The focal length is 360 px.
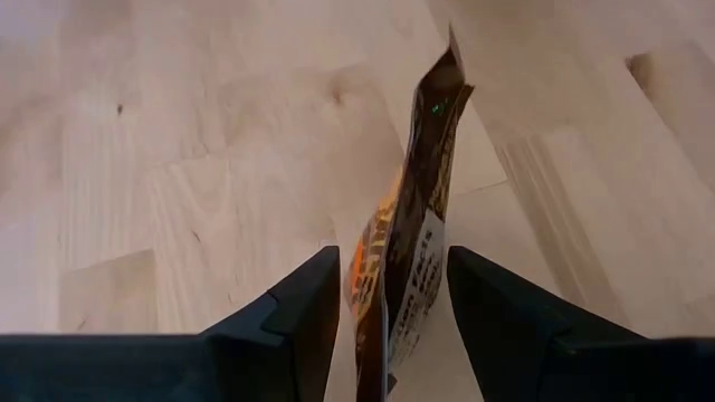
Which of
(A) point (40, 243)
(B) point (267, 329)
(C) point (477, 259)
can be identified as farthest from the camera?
(A) point (40, 243)

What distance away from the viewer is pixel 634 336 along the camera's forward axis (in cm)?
6.1

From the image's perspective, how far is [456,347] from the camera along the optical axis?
162mm

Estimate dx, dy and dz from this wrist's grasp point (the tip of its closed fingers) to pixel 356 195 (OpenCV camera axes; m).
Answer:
(-0.012, -0.024, 0.078)

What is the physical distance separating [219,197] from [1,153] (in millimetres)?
134

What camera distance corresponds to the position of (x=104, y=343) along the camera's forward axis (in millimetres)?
35

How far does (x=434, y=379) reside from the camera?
0.158 meters

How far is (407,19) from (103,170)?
199mm

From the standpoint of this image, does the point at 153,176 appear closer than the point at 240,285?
No

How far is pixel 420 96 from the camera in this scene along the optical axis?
0.287 ft

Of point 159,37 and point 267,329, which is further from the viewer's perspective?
point 159,37

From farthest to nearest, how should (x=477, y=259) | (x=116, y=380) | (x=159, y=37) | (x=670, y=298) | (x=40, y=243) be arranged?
(x=159, y=37) > (x=40, y=243) > (x=670, y=298) > (x=477, y=259) > (x=116, y=380)

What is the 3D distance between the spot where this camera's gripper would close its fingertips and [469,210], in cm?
8.7

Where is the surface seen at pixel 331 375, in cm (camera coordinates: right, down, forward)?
(-1.3, 7.6, 16.0)

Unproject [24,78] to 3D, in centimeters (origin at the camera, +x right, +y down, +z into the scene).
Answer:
(-20.9, -7.8, 22.2)

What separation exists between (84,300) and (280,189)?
4.33 inches

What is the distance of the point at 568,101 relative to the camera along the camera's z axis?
0.200 meters

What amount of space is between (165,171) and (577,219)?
0.216 m

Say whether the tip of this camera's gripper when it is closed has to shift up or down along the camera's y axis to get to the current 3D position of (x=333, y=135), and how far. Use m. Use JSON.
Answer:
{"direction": "up", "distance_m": 0.057}

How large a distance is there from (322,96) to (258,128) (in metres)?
0.041

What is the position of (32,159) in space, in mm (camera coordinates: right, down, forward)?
(-186, -26, 203)

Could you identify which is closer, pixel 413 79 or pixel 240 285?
pixel 240 285

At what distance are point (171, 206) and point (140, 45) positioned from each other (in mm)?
115

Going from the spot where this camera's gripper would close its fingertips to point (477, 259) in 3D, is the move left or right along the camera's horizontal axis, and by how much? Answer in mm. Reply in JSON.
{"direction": "right", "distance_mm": 21}

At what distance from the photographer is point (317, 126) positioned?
0.202m

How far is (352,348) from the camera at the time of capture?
0.536ft

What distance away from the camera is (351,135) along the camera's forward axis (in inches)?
7.85
